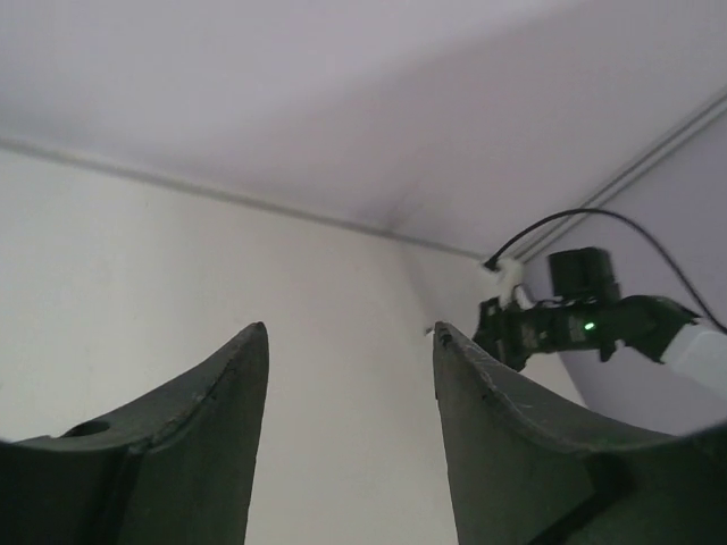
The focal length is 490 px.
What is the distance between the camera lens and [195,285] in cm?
51.7

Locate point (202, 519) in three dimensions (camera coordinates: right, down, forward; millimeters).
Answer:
(-28, 43, 84)

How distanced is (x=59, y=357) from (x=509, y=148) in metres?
0.649

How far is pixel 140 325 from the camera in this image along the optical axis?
45.0cm

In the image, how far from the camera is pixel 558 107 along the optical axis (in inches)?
28.06

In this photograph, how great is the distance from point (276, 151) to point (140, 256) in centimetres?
21.5

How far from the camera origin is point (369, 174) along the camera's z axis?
0.700 m

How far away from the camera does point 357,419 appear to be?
541mm

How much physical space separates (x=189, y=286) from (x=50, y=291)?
128mm

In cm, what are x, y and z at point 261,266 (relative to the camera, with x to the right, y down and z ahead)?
(-12.4, -0.8, 59.2)

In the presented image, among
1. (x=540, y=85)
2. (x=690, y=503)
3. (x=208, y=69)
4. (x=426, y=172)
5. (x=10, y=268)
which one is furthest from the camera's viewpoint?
(x=426, y=172)

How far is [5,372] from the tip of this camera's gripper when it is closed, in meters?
0.346

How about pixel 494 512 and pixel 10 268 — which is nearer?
pixel 494 512

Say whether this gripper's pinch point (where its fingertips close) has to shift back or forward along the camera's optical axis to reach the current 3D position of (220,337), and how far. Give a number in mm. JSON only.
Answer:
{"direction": "forward", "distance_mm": 347}

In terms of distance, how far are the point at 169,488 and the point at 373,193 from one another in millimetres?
685

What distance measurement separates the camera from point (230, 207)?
0.618 metres

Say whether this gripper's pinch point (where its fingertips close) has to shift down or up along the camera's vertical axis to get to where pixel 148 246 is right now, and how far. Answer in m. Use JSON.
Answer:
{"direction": "up", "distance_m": 0.045}

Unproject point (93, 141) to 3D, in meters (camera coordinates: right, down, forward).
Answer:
(-0.291, -0.141, 0.518)

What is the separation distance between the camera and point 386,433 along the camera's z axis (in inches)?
21.85

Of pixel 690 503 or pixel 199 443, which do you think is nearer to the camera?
pixel 690 503

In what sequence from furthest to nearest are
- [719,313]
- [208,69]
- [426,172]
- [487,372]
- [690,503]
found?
[719,313], [426,172], [208,69], [487,372], [690,503]

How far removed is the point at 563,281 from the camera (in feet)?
1.907

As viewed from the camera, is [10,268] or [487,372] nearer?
[487,372]

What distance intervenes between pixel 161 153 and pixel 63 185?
11.3 cm

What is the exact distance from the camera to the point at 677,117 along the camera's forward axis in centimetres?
82.6

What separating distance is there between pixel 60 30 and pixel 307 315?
0.371 metres

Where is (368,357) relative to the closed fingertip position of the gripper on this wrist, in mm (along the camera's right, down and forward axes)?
(10, 88, 462)
